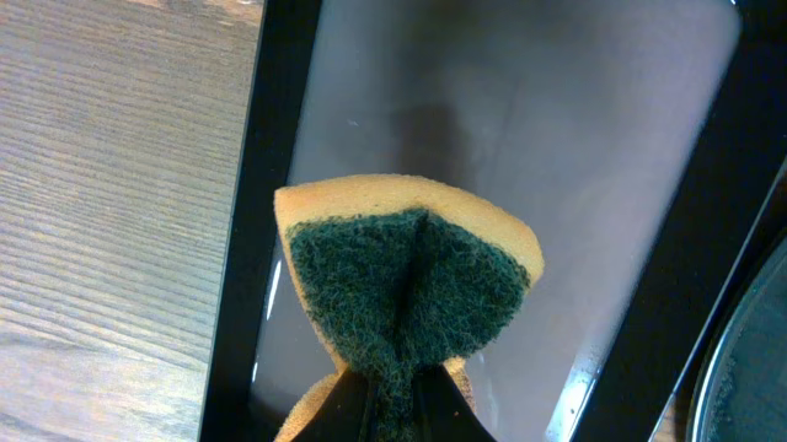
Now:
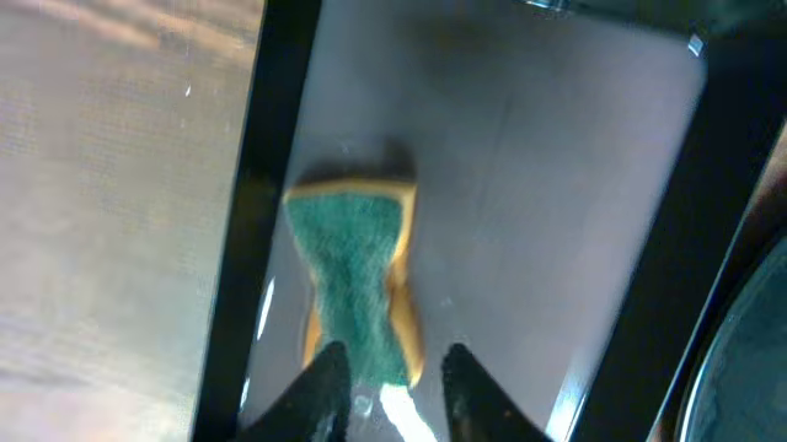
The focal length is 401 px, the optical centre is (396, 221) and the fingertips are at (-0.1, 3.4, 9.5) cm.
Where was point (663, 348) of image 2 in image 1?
[684, 314]
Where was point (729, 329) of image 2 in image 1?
[751, 303]
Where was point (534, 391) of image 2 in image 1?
[546, 369]
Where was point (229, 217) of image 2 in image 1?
[235, 200]
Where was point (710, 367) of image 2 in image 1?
[727, 343]
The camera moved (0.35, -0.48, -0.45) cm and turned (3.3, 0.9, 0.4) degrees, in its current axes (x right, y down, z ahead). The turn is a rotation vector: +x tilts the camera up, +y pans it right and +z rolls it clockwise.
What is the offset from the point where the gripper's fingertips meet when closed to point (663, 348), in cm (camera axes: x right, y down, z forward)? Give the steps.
Same point in image 1: (684, 314)
Lens distortion: small
Corrected for the turn = (684, 314) rotated by (-3.3, -0.9, -0.4) degrees = (679, 335)
Disparity in x = 679 - 663 = 16 px
Pixels from centre = 679 - 396 = 283 px
Depth = (focal length * move right - pixels from centre * move ahead) / disparity = (401 * 0.35 - 283 * (-0.45)) / 16 = (140.35 - (-127.35)) / 16 = 267.7 / 16 = 16.7 cm
Right of the camera: about 11.3 cm
Down from the camera: about 5.4 cm
Offset = (right, down, depth) - fingertips = (11.3, 5.4, 16.7) - (-0.1, 3.4, 9.5) = (11.4, 2.0, 7.2) cm
Between the fingers? no
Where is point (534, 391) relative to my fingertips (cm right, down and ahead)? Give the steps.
Same point in image 1: (546, 369)
Lens distortion: small
Corrected for the turn = (546, 369) rotated by (-3.3, -0.9, -0.4) degrees = (543, 394)
Disparity in x = 543 - 534 = 9 px, too small to triangulate
Depth: about 20.3 cm
Right of the camera = (x - centre x) * depth / focal length = (534 - 396) * 20.3 / 401 = 7.0 cm
Down from the camera = (y - centre y) * depth / focal length = (391 - 221) * 20.3 / 401 = 8.6 cm
Offset = (right, down, depth) - fingertips = (7.0, 8.6, 20.3) - (-0.1, 3.4, 9.5) = (7.1, 5.2, 10.8) cm
Between the fingers? no
